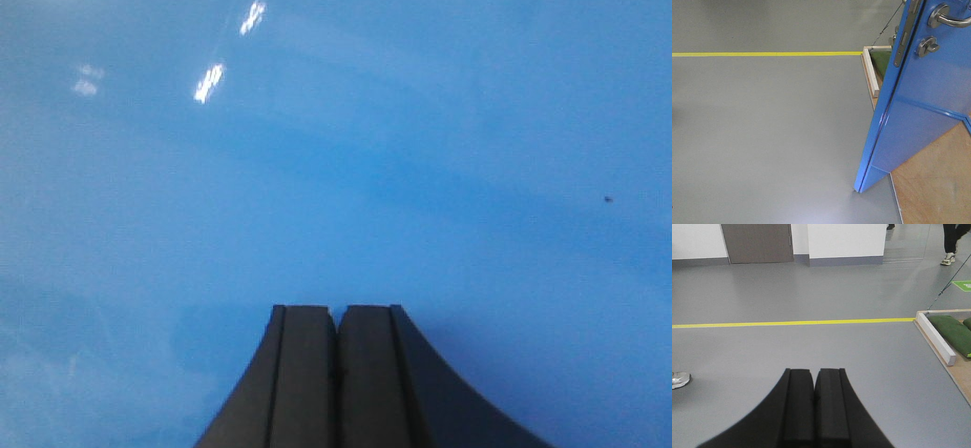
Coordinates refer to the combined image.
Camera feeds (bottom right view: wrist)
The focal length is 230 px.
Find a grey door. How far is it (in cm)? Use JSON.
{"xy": [757, 242], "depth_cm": 319.5}
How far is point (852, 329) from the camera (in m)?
1.76
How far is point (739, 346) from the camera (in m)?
1.64
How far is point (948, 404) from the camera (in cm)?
114.6
